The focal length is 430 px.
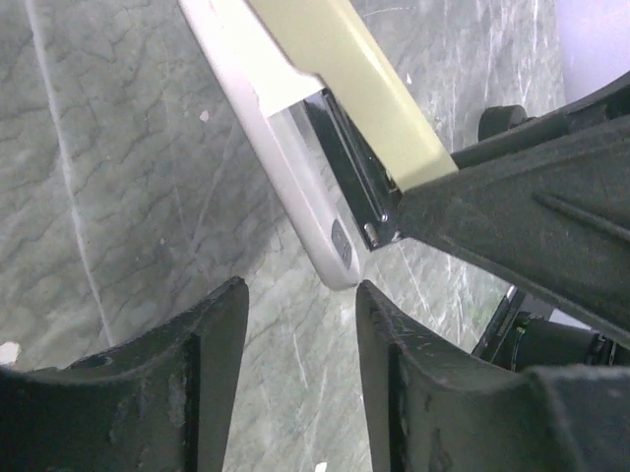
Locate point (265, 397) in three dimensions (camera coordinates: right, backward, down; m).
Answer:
(-0.022, -0.189, 0.072)

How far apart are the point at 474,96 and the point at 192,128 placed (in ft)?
0.727

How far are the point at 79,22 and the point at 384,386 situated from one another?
0.436 feet

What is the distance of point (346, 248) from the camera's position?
0.452 feet

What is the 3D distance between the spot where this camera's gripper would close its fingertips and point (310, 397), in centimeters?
8.6

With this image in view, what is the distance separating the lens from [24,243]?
121 mm

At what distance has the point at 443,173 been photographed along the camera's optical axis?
117mm

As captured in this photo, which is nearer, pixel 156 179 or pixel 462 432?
pixel 462 432

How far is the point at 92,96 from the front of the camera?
5.12 inches

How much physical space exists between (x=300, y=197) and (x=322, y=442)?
5.96 inches

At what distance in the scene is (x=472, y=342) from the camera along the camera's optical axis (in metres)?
0.329

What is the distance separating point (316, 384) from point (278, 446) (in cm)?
3.3

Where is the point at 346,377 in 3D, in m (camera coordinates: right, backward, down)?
(0.017, -0.226, 0.075)

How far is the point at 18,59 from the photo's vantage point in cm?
11.6

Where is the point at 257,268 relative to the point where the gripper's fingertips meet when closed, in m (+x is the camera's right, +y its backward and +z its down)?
(-0.019, -0.030, -0.004)

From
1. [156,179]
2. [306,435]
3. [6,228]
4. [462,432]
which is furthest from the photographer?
[306,435]

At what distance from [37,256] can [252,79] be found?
3.18 inches

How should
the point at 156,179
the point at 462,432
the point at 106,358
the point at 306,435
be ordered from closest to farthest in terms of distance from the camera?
the point at 462,432 → the point at 106,358 → the point at 156,179 → the point at 306,435

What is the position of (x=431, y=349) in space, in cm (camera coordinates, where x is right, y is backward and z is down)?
(2.4, -8.6, 2.3)

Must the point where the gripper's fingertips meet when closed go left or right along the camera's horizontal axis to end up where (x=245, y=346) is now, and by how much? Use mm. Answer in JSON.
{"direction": "left", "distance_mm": 24}

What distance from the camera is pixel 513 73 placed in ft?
1.115

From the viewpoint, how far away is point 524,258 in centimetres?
11.2

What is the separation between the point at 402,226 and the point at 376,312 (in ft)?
0.086

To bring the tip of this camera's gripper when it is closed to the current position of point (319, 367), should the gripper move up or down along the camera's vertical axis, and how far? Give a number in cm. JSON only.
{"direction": "down", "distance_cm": 4.7}

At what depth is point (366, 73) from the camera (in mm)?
110

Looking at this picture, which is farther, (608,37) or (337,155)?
(608,37)
